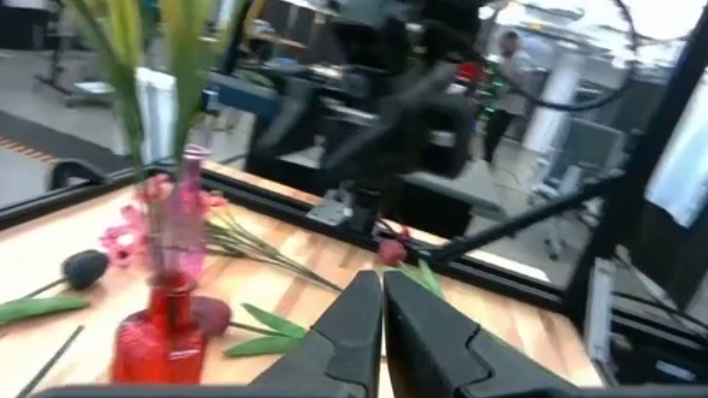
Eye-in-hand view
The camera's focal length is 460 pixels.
> Please verify whether the lens is less than 100 millimetres from the surface at x=482, y=378.
1. No 2. Yes
2
> Find the distance between the surface at x=442, y=111 and the surface at x=442, y=122. No need to be exact.
9 millimetres
> Estimate the distance between the camera and the surface at x=84, y=139.
1. 1283 millimetres 2. 2051 millimetres 3. 3279 millimetres 4. 802 millimetres
3
